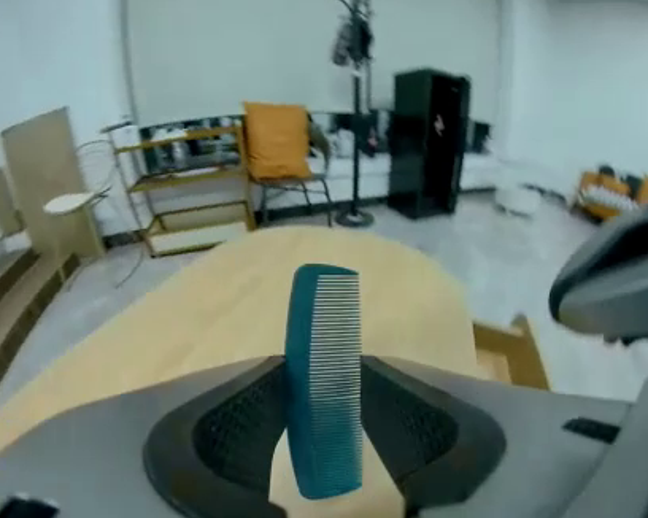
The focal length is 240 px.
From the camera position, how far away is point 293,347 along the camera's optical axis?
101 millimetres

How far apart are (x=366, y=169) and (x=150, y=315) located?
1.80 m

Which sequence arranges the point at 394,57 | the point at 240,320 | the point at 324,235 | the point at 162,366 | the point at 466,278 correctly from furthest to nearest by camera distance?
the point at 394,57 > the point at 466,278 > the point at 324,235 > the point at 240,320 > the point at 162,366

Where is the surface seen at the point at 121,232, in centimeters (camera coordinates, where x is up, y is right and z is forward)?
(15.8, -139.5, 136.0)

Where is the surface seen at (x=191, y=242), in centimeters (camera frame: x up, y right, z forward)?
(9.1, -78.8, 132.0)

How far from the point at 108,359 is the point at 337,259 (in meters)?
0.40

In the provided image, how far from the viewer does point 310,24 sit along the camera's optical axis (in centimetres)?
126.1

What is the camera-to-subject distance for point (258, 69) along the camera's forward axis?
1.33 m

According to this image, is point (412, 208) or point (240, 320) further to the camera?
point (412, 208)

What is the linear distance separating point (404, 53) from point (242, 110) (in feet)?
4.75

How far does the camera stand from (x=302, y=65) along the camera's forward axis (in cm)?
141.0

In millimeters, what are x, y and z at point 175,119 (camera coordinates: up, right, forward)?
(924, -1004, 1310)

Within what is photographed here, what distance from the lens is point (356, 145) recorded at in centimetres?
147.9

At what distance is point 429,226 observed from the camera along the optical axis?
1.68 m

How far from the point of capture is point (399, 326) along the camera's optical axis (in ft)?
1.05

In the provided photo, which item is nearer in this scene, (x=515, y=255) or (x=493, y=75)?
(x=515, y=255)

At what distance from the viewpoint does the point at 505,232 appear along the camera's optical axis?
1.61 m

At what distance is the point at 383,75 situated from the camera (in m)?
1.63

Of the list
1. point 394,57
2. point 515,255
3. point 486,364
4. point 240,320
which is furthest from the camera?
point 394,57

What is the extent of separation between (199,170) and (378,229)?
1.26 meters

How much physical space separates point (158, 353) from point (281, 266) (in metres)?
0.25

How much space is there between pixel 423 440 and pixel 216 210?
5.475 ft

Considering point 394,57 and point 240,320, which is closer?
point 240,320
